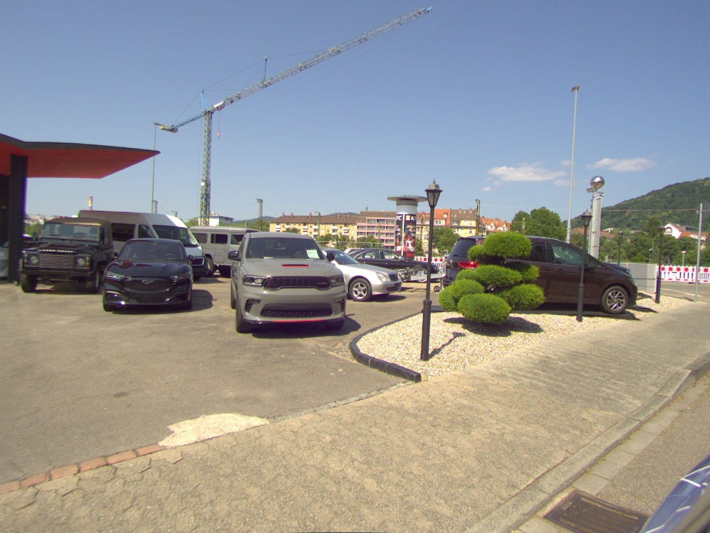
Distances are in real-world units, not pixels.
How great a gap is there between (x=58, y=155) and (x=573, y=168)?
23.1 metres

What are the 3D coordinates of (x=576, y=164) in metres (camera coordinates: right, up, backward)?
(11.66, 5.20, -23.58)

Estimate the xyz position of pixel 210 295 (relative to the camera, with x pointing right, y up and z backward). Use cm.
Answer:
(-433, -82, -1303)

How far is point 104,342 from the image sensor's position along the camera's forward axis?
6360 mm

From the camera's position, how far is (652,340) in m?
7.75

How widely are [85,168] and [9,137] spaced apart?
5.11 meters

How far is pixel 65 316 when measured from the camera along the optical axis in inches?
341

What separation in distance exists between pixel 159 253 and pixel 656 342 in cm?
1030

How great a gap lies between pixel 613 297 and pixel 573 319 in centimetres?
158

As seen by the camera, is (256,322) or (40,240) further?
(40,240)

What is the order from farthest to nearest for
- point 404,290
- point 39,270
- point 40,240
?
point 404,290 > point 40,240 > point 39,270

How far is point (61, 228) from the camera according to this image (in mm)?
13225

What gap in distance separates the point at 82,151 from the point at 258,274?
30.4ft

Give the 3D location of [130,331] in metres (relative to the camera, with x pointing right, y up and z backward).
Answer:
(-3.71, -1.03, -7.18)

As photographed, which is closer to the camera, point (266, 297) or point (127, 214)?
point (266, 297)

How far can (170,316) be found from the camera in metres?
9.02

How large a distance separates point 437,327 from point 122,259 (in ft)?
24.0

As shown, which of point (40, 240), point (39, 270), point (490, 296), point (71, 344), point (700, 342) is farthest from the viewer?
point (40, 240)

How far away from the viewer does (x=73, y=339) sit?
6.57 m

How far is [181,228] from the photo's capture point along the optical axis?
55.5 ft

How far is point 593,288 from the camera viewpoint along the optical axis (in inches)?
393

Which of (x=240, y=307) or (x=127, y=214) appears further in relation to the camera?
(x=127, y=214)

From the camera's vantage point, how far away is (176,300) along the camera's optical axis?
31.5 feet
